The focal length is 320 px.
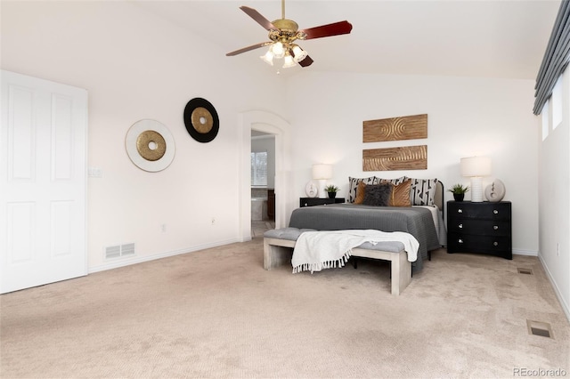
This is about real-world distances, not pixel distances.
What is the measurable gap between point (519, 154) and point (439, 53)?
183 cm

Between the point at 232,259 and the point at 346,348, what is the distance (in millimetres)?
2539

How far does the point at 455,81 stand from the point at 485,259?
266 cm

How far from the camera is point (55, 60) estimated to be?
333 centimetres

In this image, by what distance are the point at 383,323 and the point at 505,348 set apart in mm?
690

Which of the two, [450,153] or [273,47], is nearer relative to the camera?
[273,47]

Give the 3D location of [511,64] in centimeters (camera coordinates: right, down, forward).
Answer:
(268, -148, 383)

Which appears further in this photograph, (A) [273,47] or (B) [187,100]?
(B) [187,100]

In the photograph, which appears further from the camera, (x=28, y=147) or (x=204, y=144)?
(x=204, y=144)

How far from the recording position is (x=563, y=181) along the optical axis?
2508mm

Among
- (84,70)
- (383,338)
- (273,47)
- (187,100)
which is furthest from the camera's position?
(187,100)

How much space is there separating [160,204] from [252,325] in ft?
8.85

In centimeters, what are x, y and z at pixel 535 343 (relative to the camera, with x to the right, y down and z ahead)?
(148, 91, 191)

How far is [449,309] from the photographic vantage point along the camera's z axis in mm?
2461

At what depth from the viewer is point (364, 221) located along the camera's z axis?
360 cm

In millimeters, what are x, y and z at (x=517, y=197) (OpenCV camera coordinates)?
(3228, 105, 4484)

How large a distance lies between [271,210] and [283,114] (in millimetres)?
3158

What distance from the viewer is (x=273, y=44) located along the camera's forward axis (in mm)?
2984

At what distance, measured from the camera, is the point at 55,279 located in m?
3.24

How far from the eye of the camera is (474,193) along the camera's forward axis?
4.47 metres

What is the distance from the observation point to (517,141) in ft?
14.7

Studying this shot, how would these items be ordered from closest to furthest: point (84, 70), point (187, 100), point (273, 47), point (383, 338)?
point (383, 338) < point (273, 47) < point (84, 70) < point (187, 100)

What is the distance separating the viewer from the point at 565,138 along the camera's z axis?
246cm
